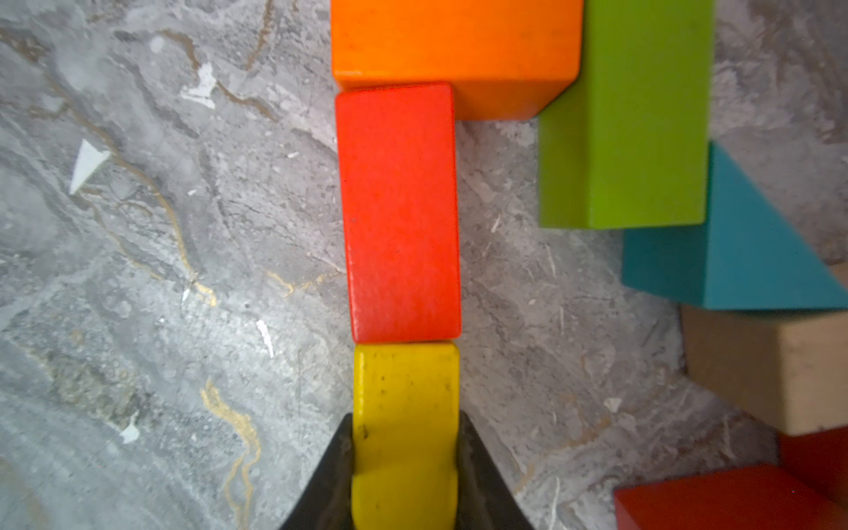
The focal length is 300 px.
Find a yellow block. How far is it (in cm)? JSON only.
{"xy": [404, 486], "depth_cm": 8.0}
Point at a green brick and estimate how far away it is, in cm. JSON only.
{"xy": [622, 129], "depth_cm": 7.2}
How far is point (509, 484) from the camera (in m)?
0.115
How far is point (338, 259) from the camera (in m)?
0.106
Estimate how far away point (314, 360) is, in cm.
11.0
